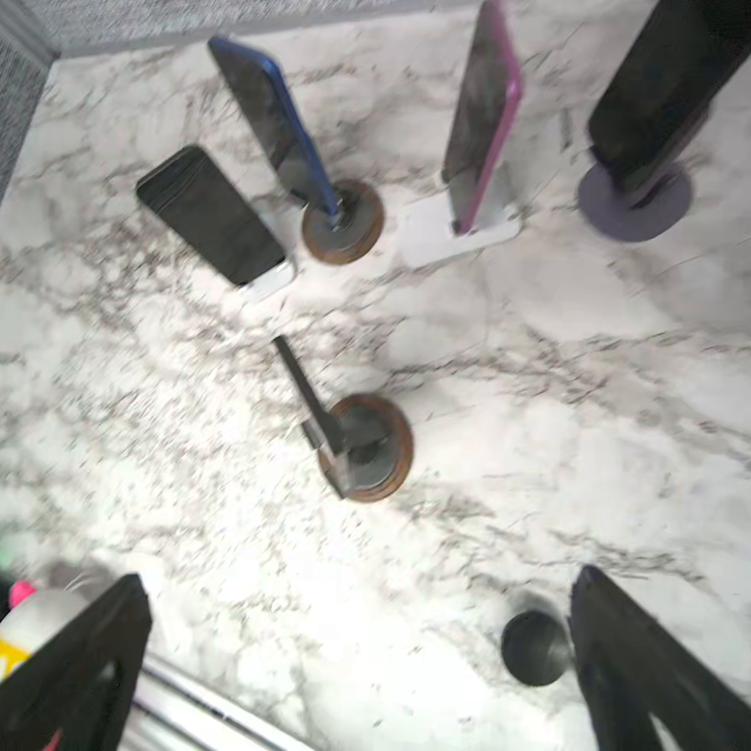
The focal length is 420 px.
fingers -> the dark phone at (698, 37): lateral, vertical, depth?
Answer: right by 210 mm; up by 134 mm; forward by 233 mm
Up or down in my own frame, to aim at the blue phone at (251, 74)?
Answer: up
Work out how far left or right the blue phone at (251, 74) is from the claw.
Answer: left by 59 mm
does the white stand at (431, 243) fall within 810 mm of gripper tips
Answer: yes
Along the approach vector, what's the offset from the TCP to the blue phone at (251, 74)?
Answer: 279 mm
